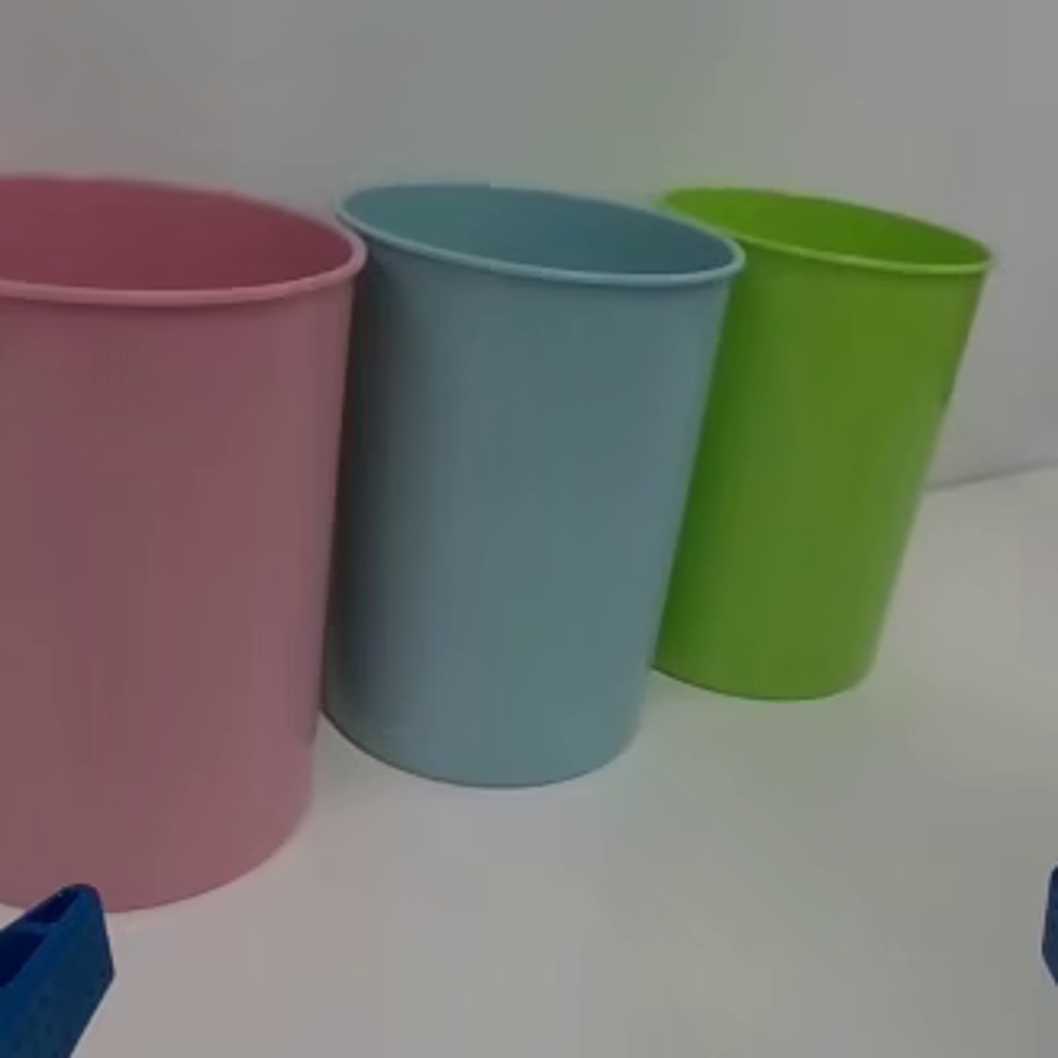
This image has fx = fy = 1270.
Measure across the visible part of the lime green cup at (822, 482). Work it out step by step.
Real size ≈ 26.0 cm
Opposite edges: (819, 698), (826, 202)
Apparent size = √((826 - 819)² + (698 - 202)²) = 496 px
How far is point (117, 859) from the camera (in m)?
0.428
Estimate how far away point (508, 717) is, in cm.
52.4
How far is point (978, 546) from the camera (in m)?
0.851
